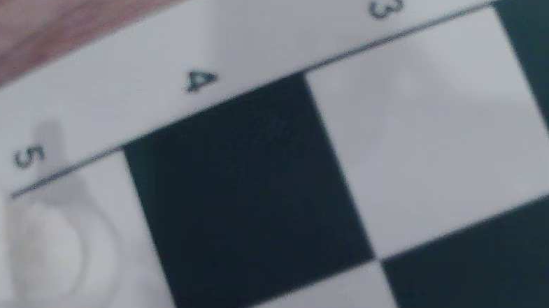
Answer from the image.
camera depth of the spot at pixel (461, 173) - 15.5 cm
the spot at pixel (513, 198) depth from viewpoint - 15.2 cm
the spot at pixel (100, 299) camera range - 15.4 cm
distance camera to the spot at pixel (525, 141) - 15.4 cm
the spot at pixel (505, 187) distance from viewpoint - 15.3 cm
